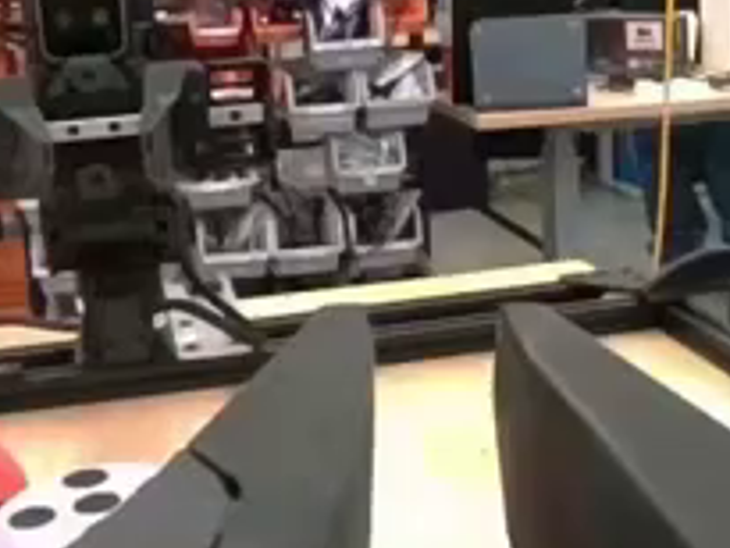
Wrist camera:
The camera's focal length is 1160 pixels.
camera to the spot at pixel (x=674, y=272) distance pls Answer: About 82 cm.
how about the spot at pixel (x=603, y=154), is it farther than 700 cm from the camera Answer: No
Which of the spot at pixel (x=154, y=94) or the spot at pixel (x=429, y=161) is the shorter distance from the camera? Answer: The closer one is the spot at pixel (x=154, y=94).
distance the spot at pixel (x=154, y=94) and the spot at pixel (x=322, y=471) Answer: Roughly 50 cm.
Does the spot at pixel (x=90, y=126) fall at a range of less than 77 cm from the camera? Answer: Yes
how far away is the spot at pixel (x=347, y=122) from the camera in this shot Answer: Depth: 234 cm.
